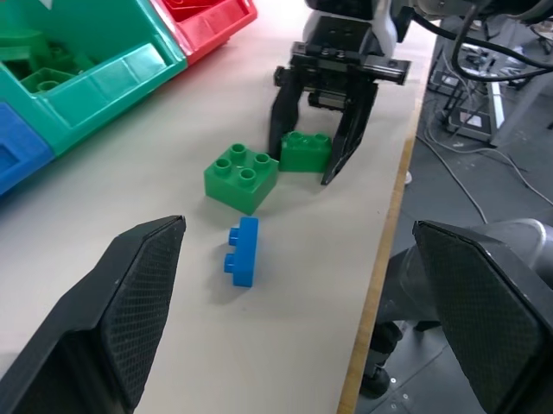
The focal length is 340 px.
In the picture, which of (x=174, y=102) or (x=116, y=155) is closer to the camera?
(x=116, y=155)

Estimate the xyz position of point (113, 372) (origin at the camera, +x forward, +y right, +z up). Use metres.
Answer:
(0.061, -0.029, -0.030)

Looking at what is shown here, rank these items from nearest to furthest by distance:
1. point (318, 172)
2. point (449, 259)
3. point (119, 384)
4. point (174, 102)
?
point (119, 384) < point (449, 259) < point (318, 172) < point (174, 102)

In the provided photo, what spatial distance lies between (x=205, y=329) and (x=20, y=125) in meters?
0.13

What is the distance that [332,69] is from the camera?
231mm

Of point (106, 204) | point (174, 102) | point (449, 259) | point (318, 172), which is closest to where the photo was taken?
point (449, 259)

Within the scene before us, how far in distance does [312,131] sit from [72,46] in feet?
0.67

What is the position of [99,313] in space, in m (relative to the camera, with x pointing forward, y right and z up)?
(0.058, -0.031, -0.018)

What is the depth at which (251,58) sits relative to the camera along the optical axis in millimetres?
328

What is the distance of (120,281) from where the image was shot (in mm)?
64

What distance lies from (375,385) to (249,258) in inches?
33.65

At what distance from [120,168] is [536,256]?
36.7 centimetres

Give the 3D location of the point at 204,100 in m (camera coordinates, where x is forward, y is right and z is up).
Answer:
(0.272, -0.057, 0.086)

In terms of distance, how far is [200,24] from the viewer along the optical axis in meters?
0.27

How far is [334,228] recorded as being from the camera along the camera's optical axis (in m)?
0.20

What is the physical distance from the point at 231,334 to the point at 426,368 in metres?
0.98

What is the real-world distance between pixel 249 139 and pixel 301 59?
0.07m

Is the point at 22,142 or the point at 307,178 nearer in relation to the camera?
the point at 22,142

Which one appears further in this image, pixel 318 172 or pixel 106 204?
pixel 318 172

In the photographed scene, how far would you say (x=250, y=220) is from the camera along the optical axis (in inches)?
7.02

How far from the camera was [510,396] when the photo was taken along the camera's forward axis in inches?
2.53

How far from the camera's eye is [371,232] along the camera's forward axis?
194 mm

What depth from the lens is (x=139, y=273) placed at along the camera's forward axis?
70 millimetres
